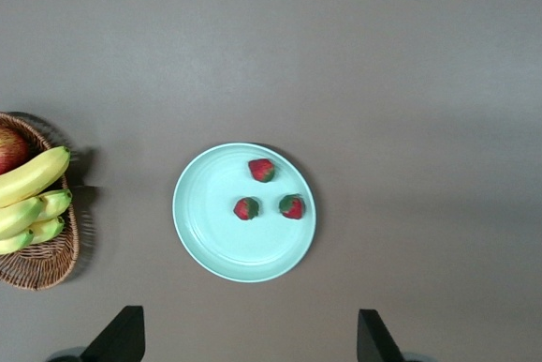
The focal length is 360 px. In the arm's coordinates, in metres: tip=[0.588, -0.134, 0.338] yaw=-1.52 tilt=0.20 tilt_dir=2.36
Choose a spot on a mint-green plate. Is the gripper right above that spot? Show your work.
Mint-green plate: pixel (256, 249)
Going straight down, the gripper lands at: (303, 186)
Error right in the image ≈ -0.069 m
Error up in the image ≈ -0.098 m
Image right, in the arm's axes = (cos(yaw), sin(yaw)) = (cos(-1.52), sin(-1.52)) = (0.051, -0.999)
Image up, in the arm's axes = (-sin(yaw), cos(yaw)) = (0.999, 0.051)
Move = error right · image right + error up · image up = -0.069 · (0.051, -0.999) + (-0.098) · (0.999, 0.051) = (-0.101, 0.064) m
New position = tip + move = (0.588, -0.134) + (-0.101, 0.064) = (0.487, -0.070) m
Distance to move = √((-0.101)² + 0.064²) = 0.120 m
Lined up (within 0.02 m)? 0.120 ≥ 0.02, so no
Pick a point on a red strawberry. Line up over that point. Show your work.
Red strawberry: pixel (262, 169)
Going straight down, the gripper lands at: (303, 186)
Error right in the image ≈ -0.053 m
Error up in the image ≈ 0.023 m
Image right, in the arm's axes = (cos(yaw), sin(yaw)) = (cos(-1.52), sin(-1.52)) = (0.051, -0.999)
Image up, in the arm's axes = (-sin(yaw), cos(yaw)) = (0.999, 0.051)
Move = error right · image right + error up · image up = -0.053 · (0.051, -0.999) + 0.023 · (0.999, 0.051) = (0.020, 0.054) m
New position = tip + move = (0.588, -0.134) + (0.020, 0.054) = (0.608, -0.080) m
Distance to move = √(0.020² + 0.054²) = 0.058 m
Lined up already (within 0.02 m)? 0.058 ≥ 0.02, so no
